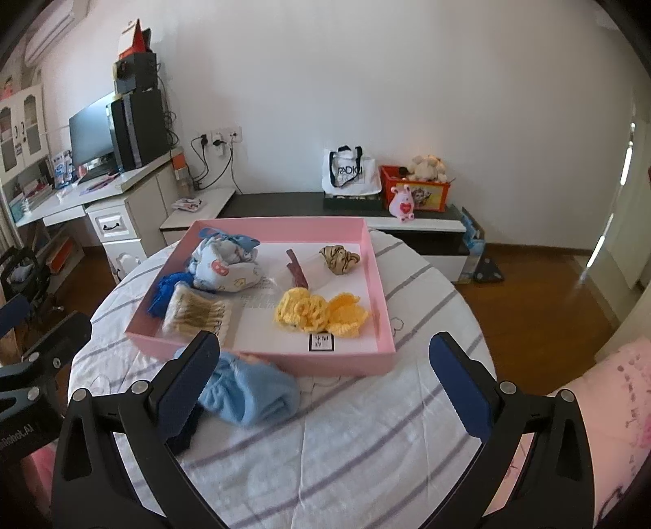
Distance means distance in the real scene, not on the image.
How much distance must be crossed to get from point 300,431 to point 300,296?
0.137m

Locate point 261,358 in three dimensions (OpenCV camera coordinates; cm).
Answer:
(-5.6, 8.8, 21.5)

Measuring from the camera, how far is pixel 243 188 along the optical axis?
1.395 metres

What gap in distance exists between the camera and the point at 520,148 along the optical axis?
113.5 cm

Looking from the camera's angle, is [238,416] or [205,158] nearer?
[238,416]

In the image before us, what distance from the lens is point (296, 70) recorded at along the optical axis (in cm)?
98.3

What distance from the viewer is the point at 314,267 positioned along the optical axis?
0.336 meters

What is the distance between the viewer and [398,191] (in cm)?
112.8

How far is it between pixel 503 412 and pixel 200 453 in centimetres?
24.4

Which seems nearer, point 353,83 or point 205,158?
point 353,83

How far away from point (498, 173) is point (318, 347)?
1.666 meters

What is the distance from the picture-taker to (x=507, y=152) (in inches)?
46.07

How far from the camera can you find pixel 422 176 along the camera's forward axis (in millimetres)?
1187

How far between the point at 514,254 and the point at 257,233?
84.12 inches

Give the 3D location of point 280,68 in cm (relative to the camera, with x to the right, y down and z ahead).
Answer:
(-21.4, -97.3, 97.4)

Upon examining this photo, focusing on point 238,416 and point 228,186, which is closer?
point 238,416

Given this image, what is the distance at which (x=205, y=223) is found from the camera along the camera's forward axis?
40.6 cm

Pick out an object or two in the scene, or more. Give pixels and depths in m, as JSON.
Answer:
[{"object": "pink tray", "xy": [260, 356], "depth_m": 0.214}, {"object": "striped cloth", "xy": [366, 447], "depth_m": 0.180}]
